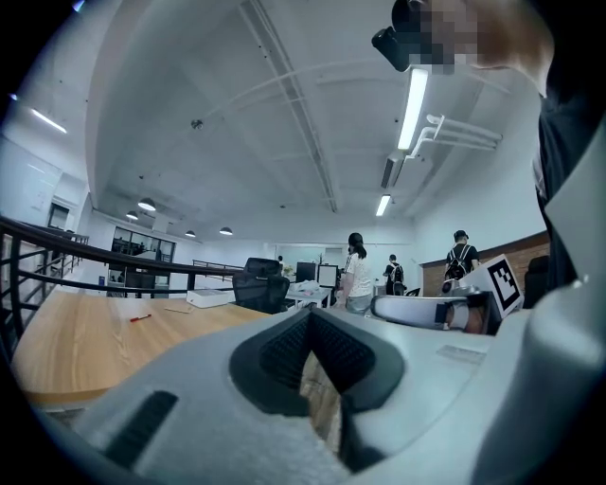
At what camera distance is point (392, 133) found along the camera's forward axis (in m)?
1.96

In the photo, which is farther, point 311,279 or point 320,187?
point 320,187

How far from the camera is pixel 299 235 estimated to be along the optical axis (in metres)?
5.54

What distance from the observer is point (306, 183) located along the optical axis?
409.7 centimetres

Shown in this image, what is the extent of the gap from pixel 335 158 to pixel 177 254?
7776 mm

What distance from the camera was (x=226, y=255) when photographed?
579.3 cm

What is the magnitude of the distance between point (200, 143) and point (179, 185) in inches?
96.16

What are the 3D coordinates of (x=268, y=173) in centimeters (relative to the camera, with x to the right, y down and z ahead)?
(-108.2, -178.4, 361.3)

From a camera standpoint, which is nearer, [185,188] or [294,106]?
[294,106]

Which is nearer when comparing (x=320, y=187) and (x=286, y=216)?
(x=320, y=187)

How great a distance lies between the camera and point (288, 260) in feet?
18.80

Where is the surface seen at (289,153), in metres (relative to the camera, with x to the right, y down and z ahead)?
(-0.438, -1.976, 3.002)

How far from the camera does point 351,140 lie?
2.35 meters

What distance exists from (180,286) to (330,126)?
7.81 metres

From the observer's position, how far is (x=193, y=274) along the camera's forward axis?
110.7 centimetres

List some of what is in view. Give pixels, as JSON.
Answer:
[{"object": "desk", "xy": [84, 346]}, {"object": "red pen", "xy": [135, 319]}]

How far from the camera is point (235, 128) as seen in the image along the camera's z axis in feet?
7.39

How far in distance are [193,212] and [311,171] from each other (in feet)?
18.67
